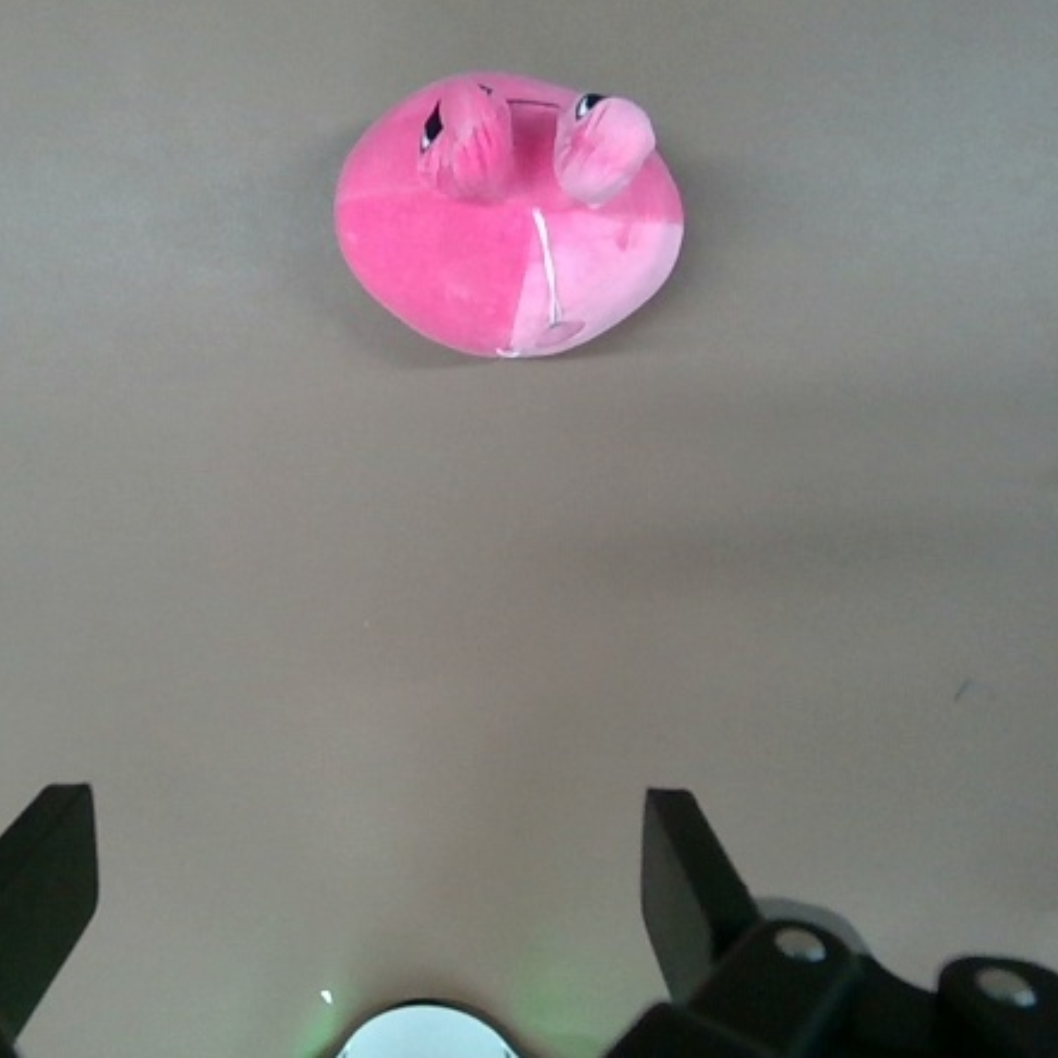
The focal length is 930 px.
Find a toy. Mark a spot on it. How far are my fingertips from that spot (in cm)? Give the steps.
Where the fingertips would meet: at (369, 844), depth ≈ 16.4 cm
Toy: at (507, 207), depth ≈ 45.0 cm
Ahead = object depth − fingertip depth = 45.0 − 16.4 = 28.6 cm
Right of the fingertips ≈ 4.9 cm
Down from the fingertips ≈ -20.0 cm
Total distance = √(ahead² + right² + down²) = √(28.6² + 4.9² + (-20.0)²) = 35.2 cm
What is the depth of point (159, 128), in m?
0.58
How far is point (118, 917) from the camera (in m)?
0.70
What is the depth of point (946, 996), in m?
0.10
